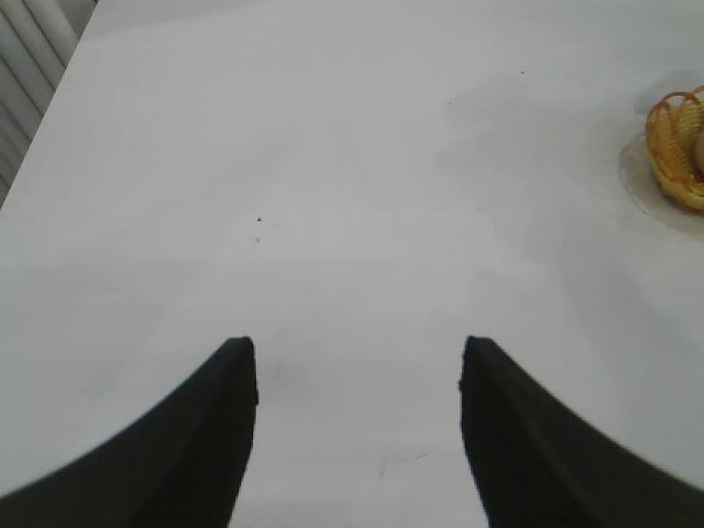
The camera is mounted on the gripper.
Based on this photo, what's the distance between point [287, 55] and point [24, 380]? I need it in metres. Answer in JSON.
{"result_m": 0.360}
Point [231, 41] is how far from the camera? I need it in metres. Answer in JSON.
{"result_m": 0.564}
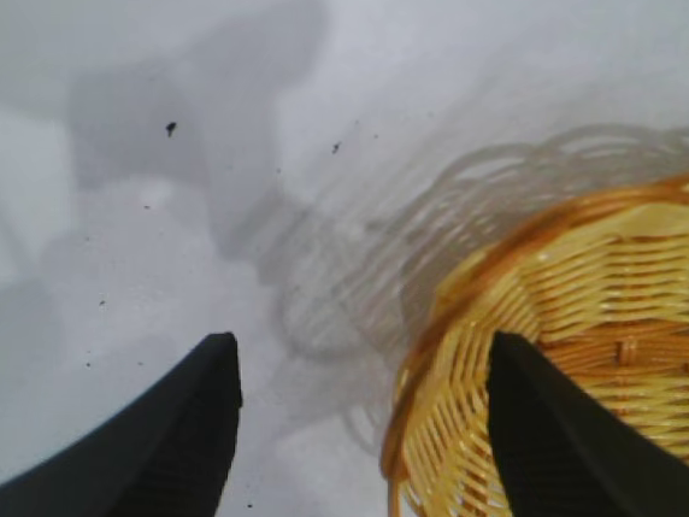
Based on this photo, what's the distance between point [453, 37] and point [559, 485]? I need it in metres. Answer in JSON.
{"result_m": 0.118}
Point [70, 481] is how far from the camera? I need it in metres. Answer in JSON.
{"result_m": 0.074}
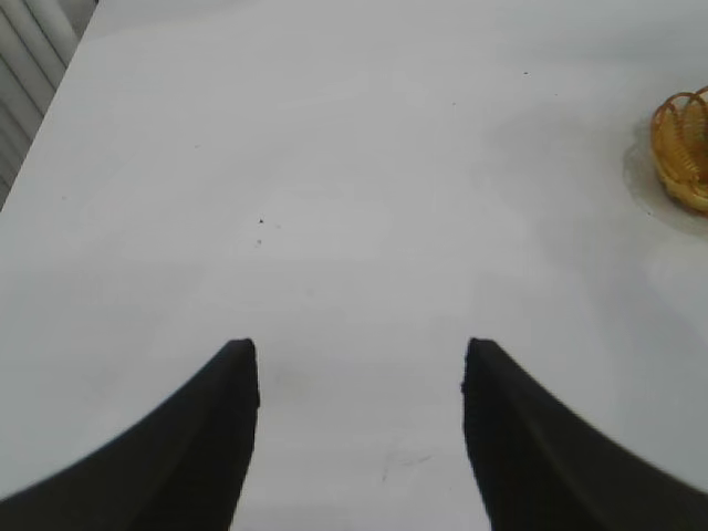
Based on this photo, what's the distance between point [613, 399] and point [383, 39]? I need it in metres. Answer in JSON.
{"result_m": 0.393}
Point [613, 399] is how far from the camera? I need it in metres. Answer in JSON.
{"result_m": 0.347}
